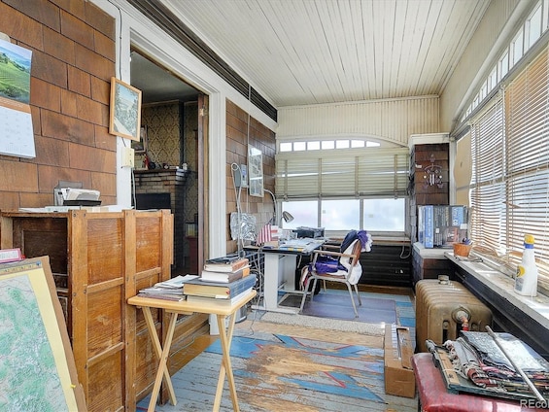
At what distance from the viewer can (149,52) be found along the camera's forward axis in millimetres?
2523

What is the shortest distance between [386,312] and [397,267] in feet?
3.92

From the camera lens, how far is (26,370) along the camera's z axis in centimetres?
108

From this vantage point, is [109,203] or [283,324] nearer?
[109,203]

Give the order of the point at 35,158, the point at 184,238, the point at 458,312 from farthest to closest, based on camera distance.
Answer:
1. the point at 184,238
2. the point at 458,312
3. the point at 35,158

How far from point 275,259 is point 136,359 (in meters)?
2.14

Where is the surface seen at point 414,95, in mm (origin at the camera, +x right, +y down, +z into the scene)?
(2128, -1679, 4791)

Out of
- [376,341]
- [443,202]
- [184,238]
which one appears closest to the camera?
[376,341]

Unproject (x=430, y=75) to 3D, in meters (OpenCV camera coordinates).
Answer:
(2.00, -1.68, 4.04)

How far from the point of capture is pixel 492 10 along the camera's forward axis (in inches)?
95.6

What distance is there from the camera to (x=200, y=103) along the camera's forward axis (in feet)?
11.4

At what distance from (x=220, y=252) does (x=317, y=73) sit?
254 cm

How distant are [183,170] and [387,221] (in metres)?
3.41

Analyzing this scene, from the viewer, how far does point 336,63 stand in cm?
371

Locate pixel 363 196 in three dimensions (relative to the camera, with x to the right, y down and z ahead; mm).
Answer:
(1484, -153, 5223)

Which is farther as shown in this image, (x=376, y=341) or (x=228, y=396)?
(x=376, y=341)

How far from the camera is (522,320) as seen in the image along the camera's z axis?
1.64 meters

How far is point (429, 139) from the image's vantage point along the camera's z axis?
13.6 ft

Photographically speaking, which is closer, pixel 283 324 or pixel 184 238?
pixel 283 324

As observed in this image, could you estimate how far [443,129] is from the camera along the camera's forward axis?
4457 millimetres

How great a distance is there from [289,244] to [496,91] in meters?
2.55

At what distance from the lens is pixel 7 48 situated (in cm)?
145

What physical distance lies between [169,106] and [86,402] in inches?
178
